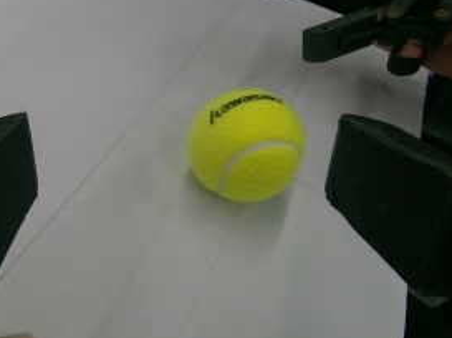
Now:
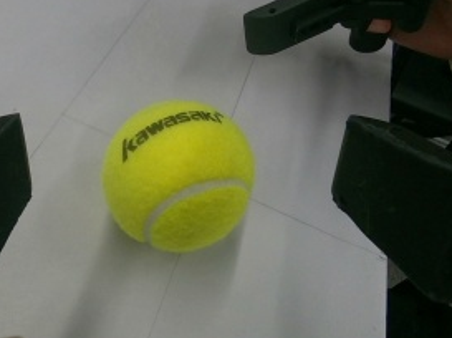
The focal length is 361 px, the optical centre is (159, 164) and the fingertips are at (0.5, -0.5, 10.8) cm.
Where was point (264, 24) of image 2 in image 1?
[318, 38]
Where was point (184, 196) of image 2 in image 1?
[254, 149]
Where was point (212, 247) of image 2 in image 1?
[268, 201]
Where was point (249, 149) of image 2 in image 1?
[301, 126]
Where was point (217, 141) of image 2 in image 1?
[280, 114]
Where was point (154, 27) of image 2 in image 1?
[223, 46]
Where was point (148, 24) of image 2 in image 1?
[217, 43]
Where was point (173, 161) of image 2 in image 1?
[248, 124]
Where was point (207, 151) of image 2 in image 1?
[273, 119]
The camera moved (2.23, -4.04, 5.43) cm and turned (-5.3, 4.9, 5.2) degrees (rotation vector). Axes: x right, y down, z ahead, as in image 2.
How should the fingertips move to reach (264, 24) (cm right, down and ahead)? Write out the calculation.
In image 1: (318, 38)
Lens distortion: small
Corrected for the turn = (318, 38) rotated by (5.3, -4.9, -5.2) degrees = (274, -9)
Parallax in y = -9 - 24 = -33 px
Pixels from centre = -9 - 164 = -173 px
Depth = (focal length * move down - pixels from centre * move ahead) / parallax = (361 * (-4.04) - (-173) * 5.43) / (-33) = (-1458.44 - (-939.39)) / (-33) = -519.05 / (-33) = 15.7 cm
Right of the camera = (x - centre x) * depth / focal length = (264 - 159) * 15.7 / 361 = 4.6 cm
Down from the camera = (y - centre y) * depth / focal length = (24 - 164) * 15.7 / 361 = -6.1 cm
From the fingertips = (right, down, depth) - fingertips = (4.6, -6.1, 15.7) - (0.5, -0.5, 10.8) = (4.1, -5.6, 4.9) cm
Between the fingers? no
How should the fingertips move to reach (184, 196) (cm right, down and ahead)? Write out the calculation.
In image 1: (254, 149)
Lens distortion: small
Corrected for the turn = (254, 149) rotated by (5.3, -4.9, -5.2) degrees = (219, 109)
Parallax in y = 109 - 196 = -87 px
Pixels from centre = 109 - 164 = -55 px
Depth = (focal length * move down - pixels from centre * move ahead) / parallax = (361 * (-4.04) - (-55) * 5.43) / (-87) = (-1458.44 - (-298.65)) / (-87) = -1159.79 / (-87) = 13.3 cm
Right of the camera = (x - centre x) * depth / focal length = (184 - 159) * 13.3 / 361 = 0.9 cm
Down from the camera = (y - centre y) * depth / focal length = (196 - 164) * 13.3 / 361 = 1.2 cm
From the fingertips = (right, down, depth) - fingertips = (0.9, 1.2, 13.3) - (0.5, -0.5, 10.8) = (0.4, 1.7, 2.5) cm
Between the fingers? no
